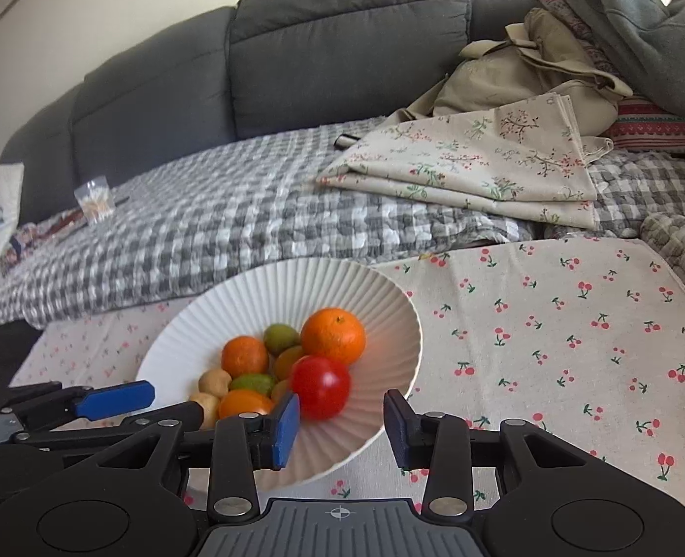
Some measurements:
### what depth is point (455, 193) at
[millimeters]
354 mm

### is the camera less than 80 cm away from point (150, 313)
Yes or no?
yes

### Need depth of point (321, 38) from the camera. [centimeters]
69.9 cm

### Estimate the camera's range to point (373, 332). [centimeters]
25.5 cm

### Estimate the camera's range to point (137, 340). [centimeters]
35.7 cm

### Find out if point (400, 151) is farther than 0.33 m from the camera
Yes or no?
yes

